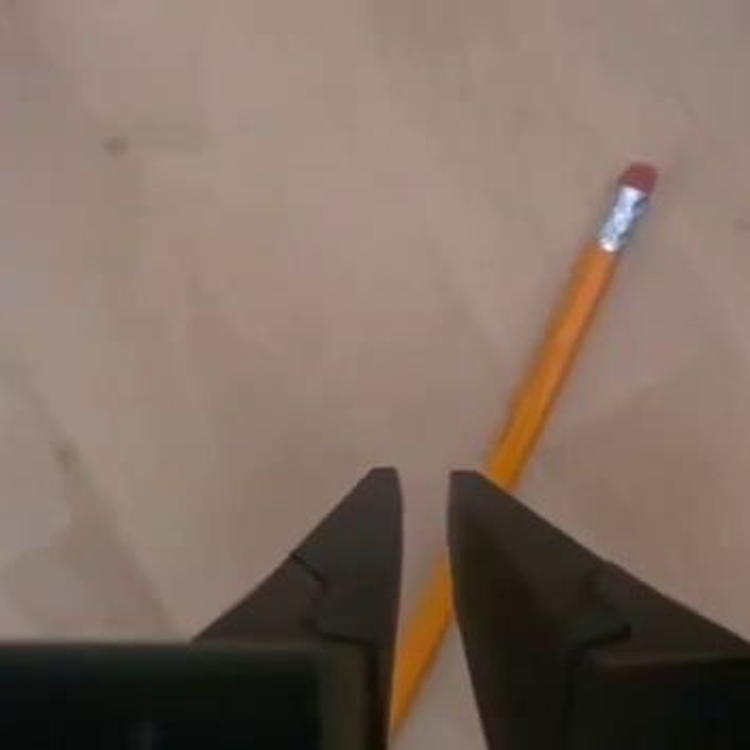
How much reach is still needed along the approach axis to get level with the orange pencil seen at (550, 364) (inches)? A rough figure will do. 2in ahead.
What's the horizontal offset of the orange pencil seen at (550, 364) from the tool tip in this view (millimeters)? Best guess: 32mm right.
